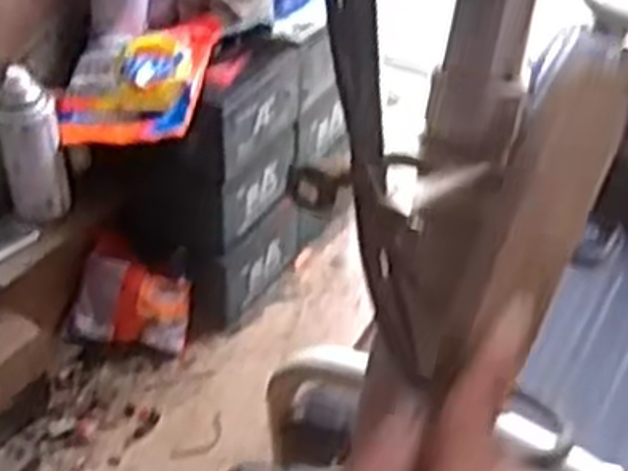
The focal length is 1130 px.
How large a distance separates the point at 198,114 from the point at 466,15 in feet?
2.326

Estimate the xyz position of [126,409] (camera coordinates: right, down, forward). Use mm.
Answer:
(-202, 186, 1216)

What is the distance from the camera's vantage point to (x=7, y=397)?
113.5 cm

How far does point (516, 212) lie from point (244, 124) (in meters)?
0.776

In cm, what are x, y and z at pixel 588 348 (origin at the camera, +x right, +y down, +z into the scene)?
(22.0, 9.0, 90.6)

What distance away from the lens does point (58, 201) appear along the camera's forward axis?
46.76 inches

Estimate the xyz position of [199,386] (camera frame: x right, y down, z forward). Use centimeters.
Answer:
(-12.5, 16.5, 124.1)

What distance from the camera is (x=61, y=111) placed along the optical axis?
1156 mm

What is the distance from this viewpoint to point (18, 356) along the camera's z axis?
1.130m

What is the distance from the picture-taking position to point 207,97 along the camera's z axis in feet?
3.779

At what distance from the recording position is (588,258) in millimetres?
959

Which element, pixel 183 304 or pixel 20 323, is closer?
pixel 20 323

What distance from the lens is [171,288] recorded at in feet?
4.152

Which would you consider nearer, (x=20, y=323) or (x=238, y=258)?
(x=20, y=323)

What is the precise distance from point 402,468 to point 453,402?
0.031m

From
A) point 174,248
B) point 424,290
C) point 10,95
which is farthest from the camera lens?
point 174,248

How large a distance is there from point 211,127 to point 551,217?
0.752 meters

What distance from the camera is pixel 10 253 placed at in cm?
115.1

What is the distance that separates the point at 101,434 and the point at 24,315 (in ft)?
0.488

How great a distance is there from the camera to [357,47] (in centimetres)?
42.1

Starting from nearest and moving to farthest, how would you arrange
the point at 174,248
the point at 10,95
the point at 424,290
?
the point at 424,290 < the point at 10,95 < the point at 174,248

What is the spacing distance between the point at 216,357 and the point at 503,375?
2.892 feet

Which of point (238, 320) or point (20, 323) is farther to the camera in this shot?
point (238, 320)
